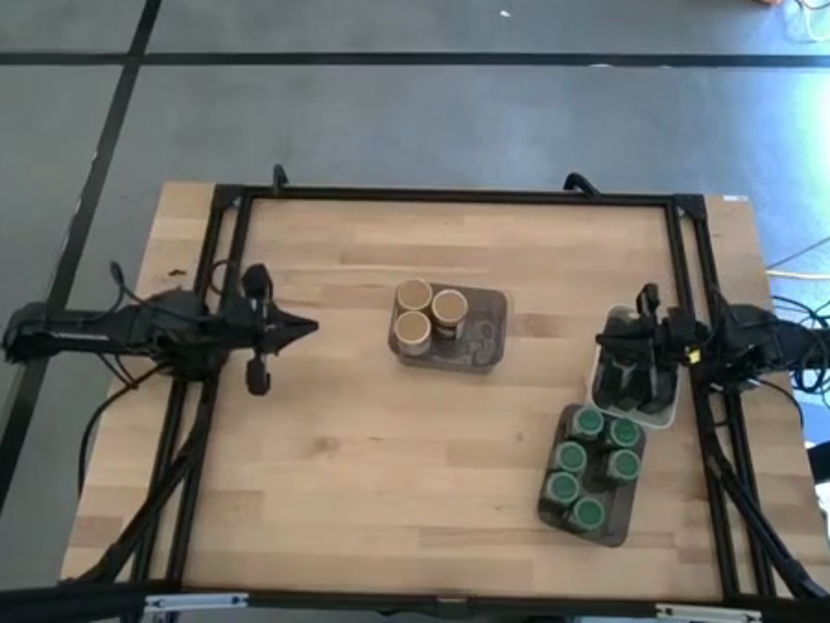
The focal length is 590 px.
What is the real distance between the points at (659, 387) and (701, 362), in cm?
9.8
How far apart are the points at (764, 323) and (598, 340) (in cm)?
22.4
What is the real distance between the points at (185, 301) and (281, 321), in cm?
14.3
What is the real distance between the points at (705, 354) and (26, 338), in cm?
101.9
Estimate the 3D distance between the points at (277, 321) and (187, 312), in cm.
13.8
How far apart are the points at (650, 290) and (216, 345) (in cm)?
65.4
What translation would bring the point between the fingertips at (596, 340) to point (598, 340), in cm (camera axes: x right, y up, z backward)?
0.3, 0.0, -0.2
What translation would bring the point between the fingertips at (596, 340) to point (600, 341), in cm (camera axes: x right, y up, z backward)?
0.4, -0.2, 0.7
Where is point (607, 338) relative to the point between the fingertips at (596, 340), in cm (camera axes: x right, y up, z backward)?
1.5, 0.3, 0.5
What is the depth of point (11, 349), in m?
0.90
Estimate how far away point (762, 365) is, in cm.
84.1
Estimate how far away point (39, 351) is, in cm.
93.2
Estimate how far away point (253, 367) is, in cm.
83.6
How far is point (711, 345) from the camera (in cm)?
85.6
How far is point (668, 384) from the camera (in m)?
0.82
